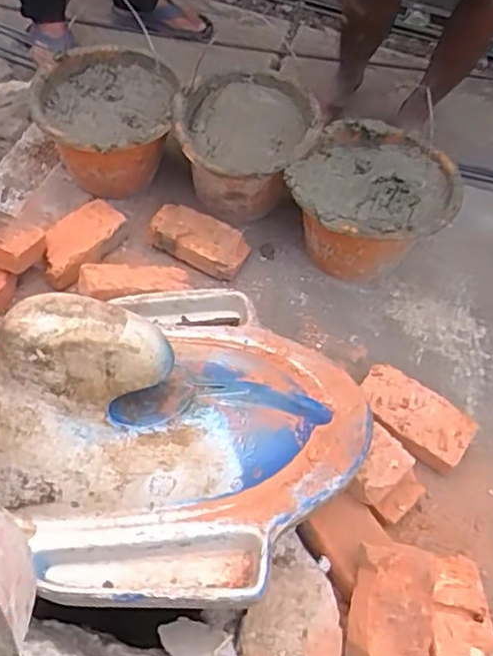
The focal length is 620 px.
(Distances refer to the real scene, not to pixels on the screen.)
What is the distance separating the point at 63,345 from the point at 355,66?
3.567 ft

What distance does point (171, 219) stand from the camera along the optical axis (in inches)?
40.13

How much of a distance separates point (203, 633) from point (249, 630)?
0.165 feet

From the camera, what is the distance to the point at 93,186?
3.467ft

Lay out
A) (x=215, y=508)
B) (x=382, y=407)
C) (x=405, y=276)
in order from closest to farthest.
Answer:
(x=215, y=508) → (x=382, y=407) → (x=405, y=276)

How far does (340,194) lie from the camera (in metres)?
0.946

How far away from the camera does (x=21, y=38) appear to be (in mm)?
1562

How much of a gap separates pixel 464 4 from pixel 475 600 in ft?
3.563

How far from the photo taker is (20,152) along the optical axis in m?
1.167

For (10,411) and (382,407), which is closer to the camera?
(10,411)

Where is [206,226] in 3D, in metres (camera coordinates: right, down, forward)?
(-0.067, -0.171, 1.025)

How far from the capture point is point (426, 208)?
37.26 inches

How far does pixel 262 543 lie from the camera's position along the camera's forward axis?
2.130 feet

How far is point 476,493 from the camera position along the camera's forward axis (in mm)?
871

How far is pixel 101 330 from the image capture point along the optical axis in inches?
22.89

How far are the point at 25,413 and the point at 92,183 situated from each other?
55.9 centimetres

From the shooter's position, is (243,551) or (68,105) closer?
(243,551)

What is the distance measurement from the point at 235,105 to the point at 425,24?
1.149m

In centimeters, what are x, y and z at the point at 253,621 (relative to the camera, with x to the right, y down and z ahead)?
(0.7, 32.3, 70.5)

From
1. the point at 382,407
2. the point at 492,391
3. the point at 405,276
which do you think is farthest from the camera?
the point at 405,276

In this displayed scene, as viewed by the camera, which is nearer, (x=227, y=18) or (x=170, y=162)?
(x=170, y=162)

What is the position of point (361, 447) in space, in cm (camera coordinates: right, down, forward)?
(13.1, 13.6, 72.2)

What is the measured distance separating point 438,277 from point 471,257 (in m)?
0.081
